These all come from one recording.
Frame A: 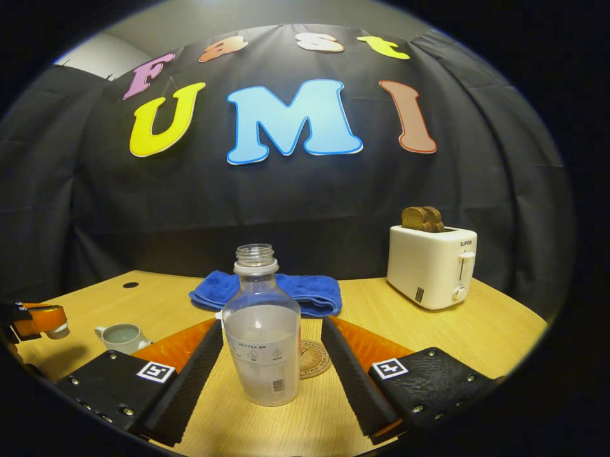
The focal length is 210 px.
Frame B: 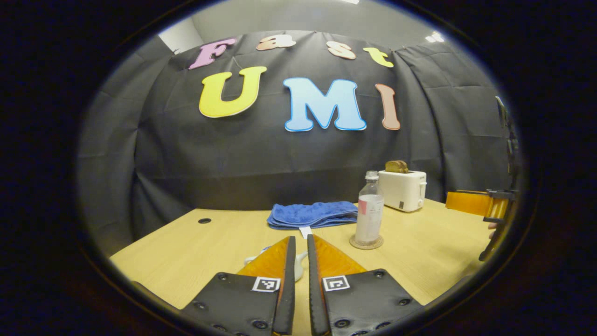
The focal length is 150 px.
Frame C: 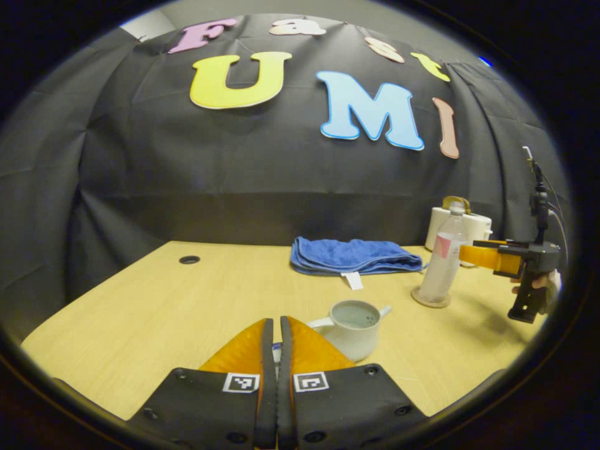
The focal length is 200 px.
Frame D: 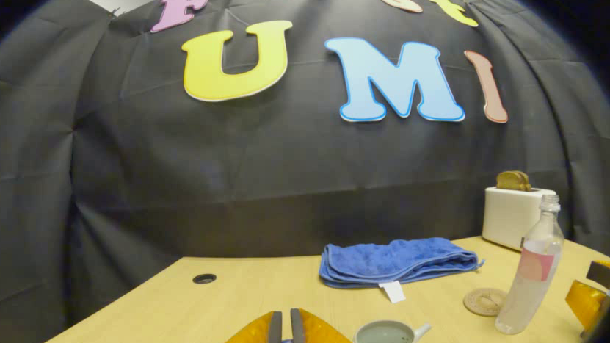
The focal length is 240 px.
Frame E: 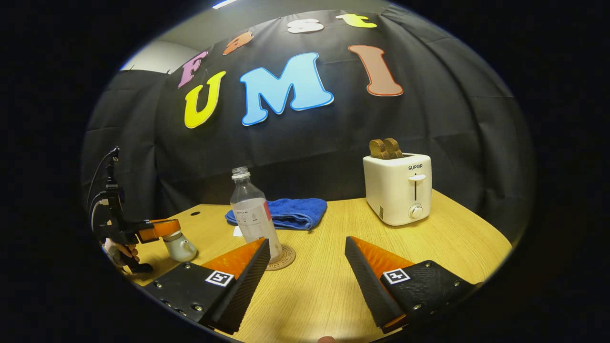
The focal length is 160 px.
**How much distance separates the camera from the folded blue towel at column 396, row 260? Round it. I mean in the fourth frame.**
It's 45cm away.

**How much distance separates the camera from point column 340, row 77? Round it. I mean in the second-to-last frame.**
Around 62cm.

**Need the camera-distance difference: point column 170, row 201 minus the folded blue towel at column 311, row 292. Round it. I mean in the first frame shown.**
by 11cm

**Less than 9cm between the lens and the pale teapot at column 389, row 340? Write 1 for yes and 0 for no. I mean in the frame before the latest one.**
0

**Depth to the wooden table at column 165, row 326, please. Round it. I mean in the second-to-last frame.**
I'd say 24cm.

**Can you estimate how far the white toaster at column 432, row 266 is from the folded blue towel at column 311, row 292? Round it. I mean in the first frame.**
The distance is about 23cm.

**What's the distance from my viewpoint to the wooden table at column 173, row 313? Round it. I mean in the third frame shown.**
24cm, roughly.

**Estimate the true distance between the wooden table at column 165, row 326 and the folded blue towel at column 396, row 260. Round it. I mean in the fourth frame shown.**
approx 47cm

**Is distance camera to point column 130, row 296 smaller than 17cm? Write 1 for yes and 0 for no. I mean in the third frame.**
0

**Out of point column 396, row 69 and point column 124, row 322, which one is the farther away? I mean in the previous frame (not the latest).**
Point column 396, row 69, I'd say.

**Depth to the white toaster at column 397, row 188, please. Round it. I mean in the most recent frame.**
Depth: 25cm.

